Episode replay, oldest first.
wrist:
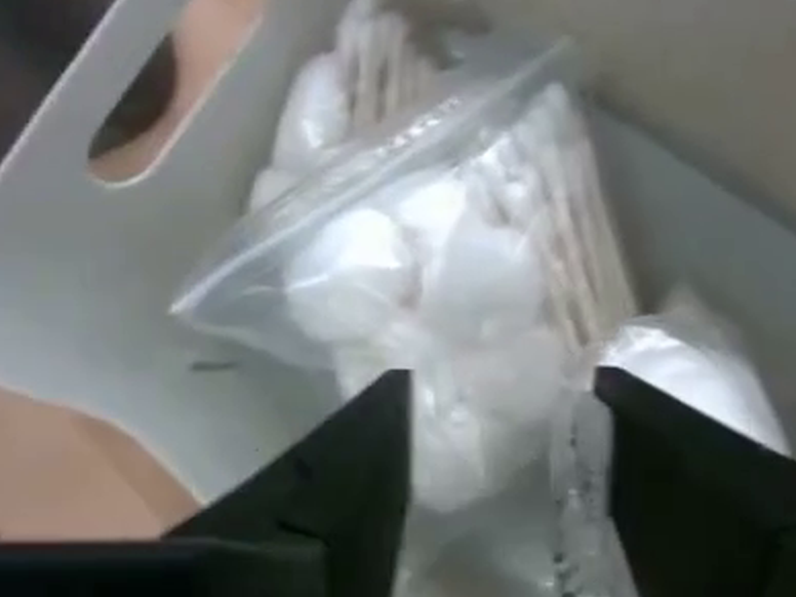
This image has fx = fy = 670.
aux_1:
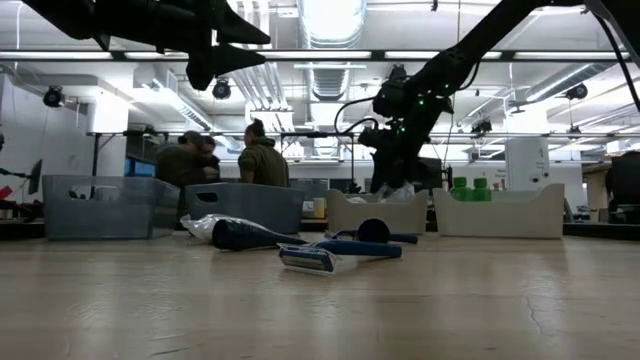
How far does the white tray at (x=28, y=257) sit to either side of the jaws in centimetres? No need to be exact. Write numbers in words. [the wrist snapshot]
Left: ten centimetres
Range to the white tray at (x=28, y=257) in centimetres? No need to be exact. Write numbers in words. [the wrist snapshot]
Fourteen centimetres
